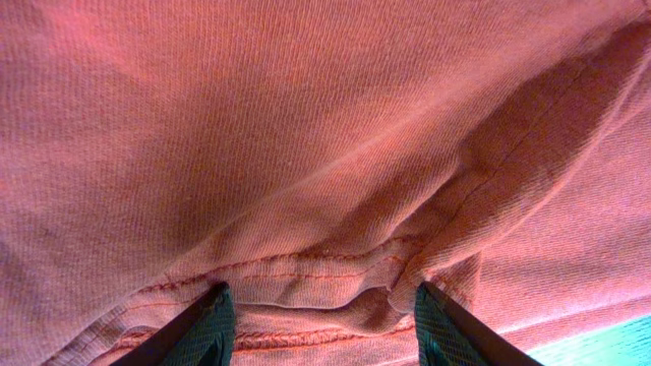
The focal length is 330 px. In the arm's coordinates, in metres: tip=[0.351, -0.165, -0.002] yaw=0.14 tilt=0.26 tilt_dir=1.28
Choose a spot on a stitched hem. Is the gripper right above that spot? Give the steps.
Stitched hem: at (305, 295)
Going straight down, the gripper lands at: (323, 300)
Offset right in the picture ≈ -0.006 m
Offset up in the picture ≈ 0.003 m
Picture right, in the arm's axes = (cos(yaw), sin(yaw)) = (cos(0.14), sin(0.14)) = (0.990, 0.140)
Picture up, in the arm's axes = (-sin(yaw), cos(yaw)) = (-0.140, 0.990)
Move = offset right · picture right + offset up · picture up = -0.006 · (0.990, 0.140) + 0.003 · (-0.140, 0.990) = (-0.006, 0.002) m
New position = tip + move = (0.351, -0.165) + (-0.006, 0.002) = (0.345, -0.163) m
Distance to move = √((-0.006)² + 0.002²) = 0.006 m
Lined up (within 0.02 m)? 0.006 < 0.02, so yes
